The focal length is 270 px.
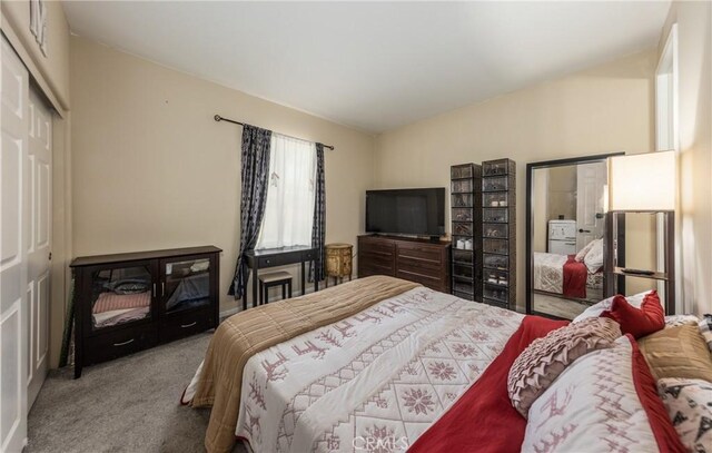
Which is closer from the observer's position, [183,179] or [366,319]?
[366,319]

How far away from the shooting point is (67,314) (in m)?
2.16

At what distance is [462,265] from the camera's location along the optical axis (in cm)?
346

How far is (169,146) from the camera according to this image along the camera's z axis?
9.02ft

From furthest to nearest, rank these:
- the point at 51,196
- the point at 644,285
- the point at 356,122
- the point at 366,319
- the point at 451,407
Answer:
the point at 356,122 > the point at 644,285 > the point at 51,196 > the point at 366,319 > the point at 451,407

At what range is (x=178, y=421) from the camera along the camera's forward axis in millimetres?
1592

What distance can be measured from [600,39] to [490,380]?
2.98 metres

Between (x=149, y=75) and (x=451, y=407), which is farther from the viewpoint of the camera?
(x=149, y=75)

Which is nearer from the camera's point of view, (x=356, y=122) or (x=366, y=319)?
(x=366, y=319)

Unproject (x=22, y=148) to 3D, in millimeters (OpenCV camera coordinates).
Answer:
(-1680, -393, 1343)

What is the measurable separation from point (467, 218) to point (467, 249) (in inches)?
15.5

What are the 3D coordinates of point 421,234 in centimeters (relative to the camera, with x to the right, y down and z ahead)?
(97, 12, 397)

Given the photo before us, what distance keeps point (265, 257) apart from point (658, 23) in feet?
13.5

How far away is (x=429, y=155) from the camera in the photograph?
162 inches

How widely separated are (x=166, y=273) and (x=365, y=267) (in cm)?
279

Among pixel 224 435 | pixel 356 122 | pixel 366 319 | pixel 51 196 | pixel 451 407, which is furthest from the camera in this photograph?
pixel 356 122

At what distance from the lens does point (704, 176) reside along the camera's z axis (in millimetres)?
1322

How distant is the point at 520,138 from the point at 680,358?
9.74 ft

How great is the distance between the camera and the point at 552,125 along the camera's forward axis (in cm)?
299

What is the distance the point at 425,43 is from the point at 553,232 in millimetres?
2344

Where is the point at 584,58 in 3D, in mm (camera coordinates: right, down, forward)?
(2208, -1623, 2572)

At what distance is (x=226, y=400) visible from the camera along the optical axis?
1.28 metres

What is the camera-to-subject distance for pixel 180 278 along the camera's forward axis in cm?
253
